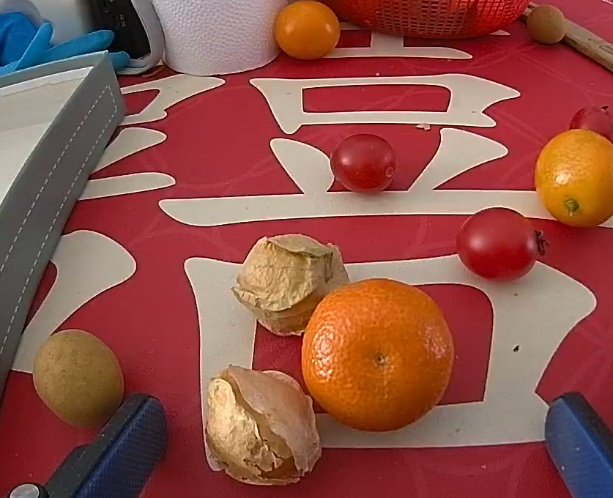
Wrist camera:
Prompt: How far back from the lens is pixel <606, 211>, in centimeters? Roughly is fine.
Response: 12 centimeters

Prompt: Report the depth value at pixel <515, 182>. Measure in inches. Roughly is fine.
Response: 6 inches

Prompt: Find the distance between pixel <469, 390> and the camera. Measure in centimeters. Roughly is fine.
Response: 11 centimeters

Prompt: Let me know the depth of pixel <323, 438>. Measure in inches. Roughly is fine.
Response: 4 inches

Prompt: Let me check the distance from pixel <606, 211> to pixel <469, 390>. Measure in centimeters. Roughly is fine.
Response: 8 centimeters

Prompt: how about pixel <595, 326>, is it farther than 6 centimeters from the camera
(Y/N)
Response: Y

